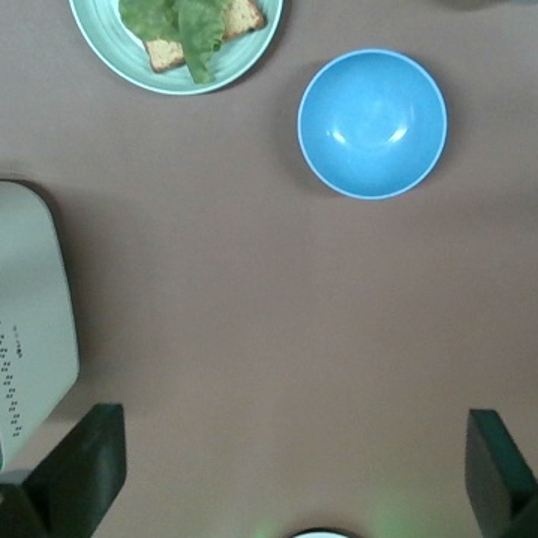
Q: Should the camera pan right to bring the blue bowl near (373, 117) to the centre of the shot?
A: Yes.
Q: Which side edge of the image, right or left, would the blue bowl near (373, 117) reach first if pushed sideways along the shortest route out?
A: Right.
